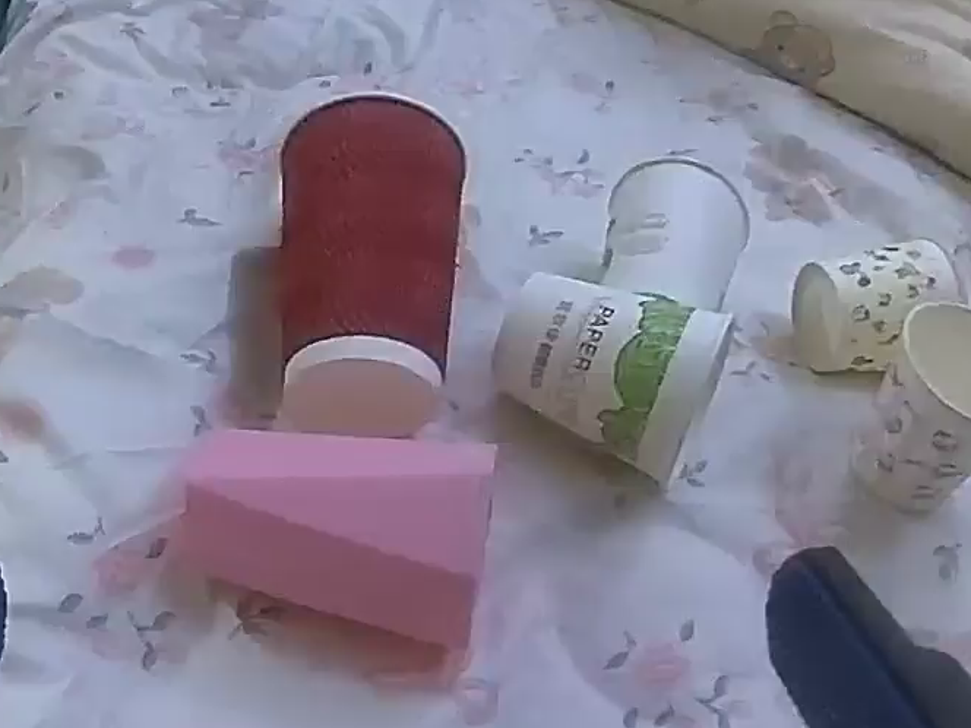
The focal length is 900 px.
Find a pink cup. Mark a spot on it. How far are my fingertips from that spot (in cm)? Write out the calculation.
Where the fingertips would meet: pixel (382, 526), depth: about 13.1 cm
Pink cup: pixel (342, 540), depth: about 26.2 cm
Forward = object depth - fingertip depth = 26.2 - 13.1 = 13.1 cm
Right of the fingertips: about -1.2 cm
Down from the fingertips: about 3.9 cm
Straight-line distance = sqrt(forward^2 + right^2 + down^2) = sqrt(13.1^2 + (-1.2)^2 + 3.9^2) = 13.7 cm
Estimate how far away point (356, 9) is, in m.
0.615
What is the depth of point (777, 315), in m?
0.424
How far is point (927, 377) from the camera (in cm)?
31.8
